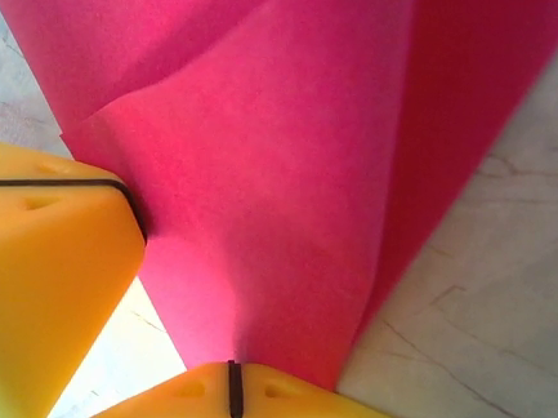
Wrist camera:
How far off is the spot at pixel <170, 0> from whoever took this picture? A rough figure will do. 60 mm
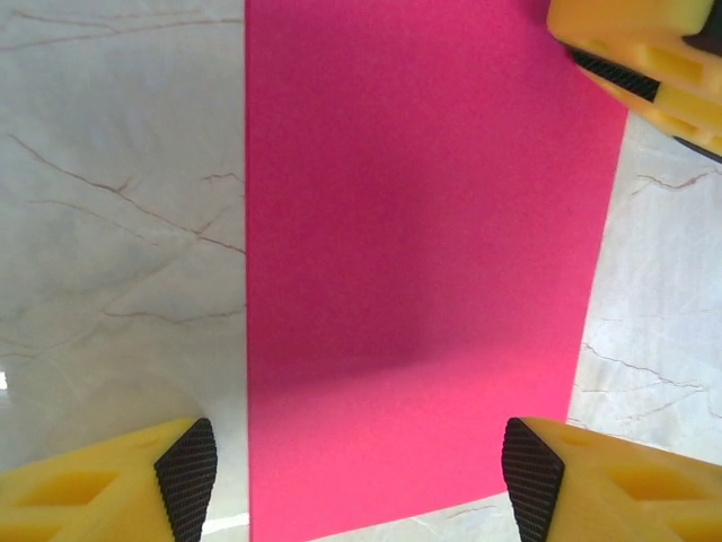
How far off is the spot at pixel <27, 172> from whoever took this picture? A rough figure will do. 69 mm
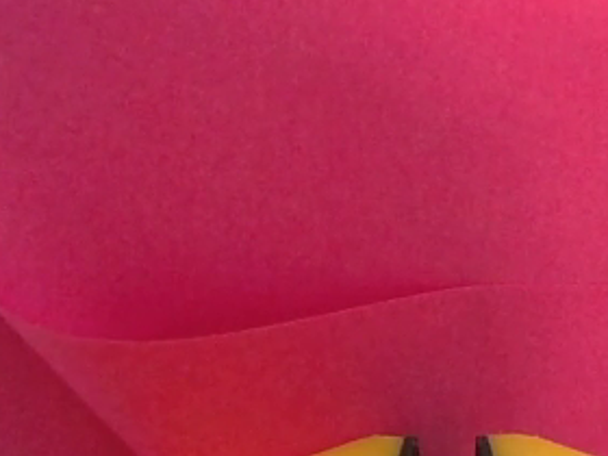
How far off is the spot at pixel <565, 259> from whoever took this picture? A rough figure will do. 98 mm
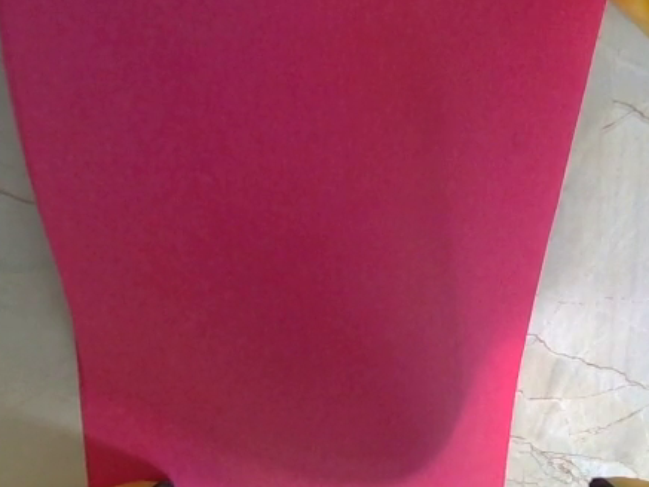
How far off is the spot at pixel <227, 444> from whoever took this picture? A rough figure will do. 93 mm
